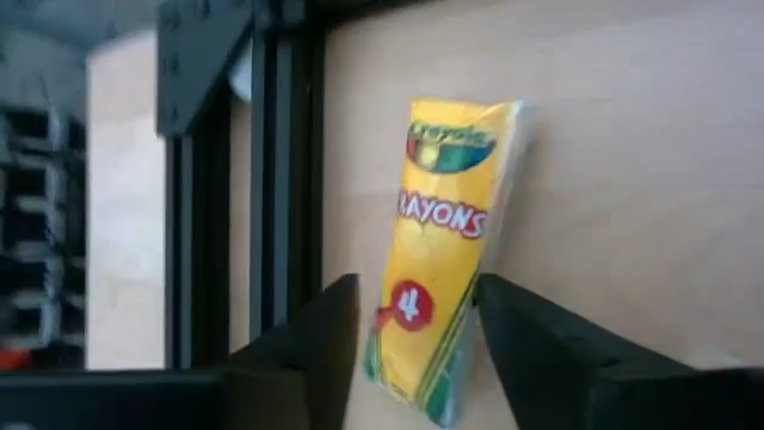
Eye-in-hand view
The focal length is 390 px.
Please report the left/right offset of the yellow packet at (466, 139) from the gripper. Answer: It's 11 millimeters right.
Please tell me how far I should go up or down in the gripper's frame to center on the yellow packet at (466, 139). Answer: Should be 41 millimeters up.
